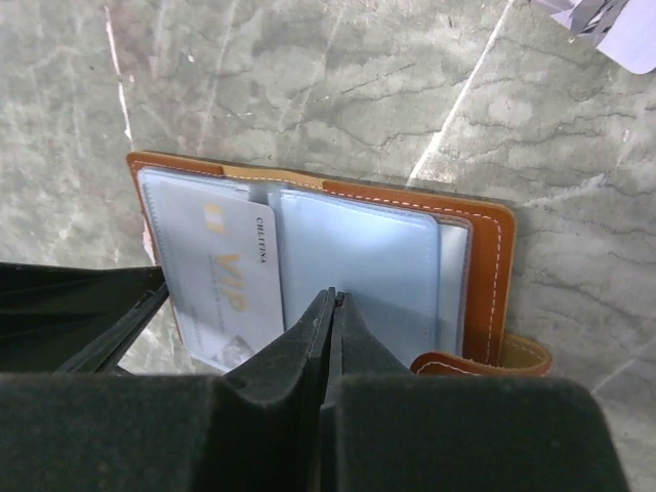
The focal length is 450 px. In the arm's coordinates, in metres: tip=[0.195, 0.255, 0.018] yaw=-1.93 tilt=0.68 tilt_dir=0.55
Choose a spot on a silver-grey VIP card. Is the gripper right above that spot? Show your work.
Silver-grey VIP card: pixel (636, 30)
Going straight down, the gripper lands at: (352, 285)
Gap right in the image ≈ 0.067 m
Gap up in the image ≈ 0.082 m
Image right, in the arm's axes = (cos(yaw), sin(yaw)) = (cos(-1.93), sin(-1.93)) = (-0.352, -0.936)
Image up, in the arm's axes = (-sin(yaw), cos(yaw)) = (0.936, -0.352)
Move = gap right × image right + gap up × image up = 0.067 × (-0.352, -0.936) + 0.082 × (0.936, -0.352) = (0.053, -0.092) m
Goal = tip + move = (0.195, 0.255) + (0.053, -0.092) = (0.248, 0.163) m
Distance to move = √(0.053² + (-0.092)²) = 0.106 m
Lined up (within 0.02 m)? 0.106 ≥ 0.02, so no
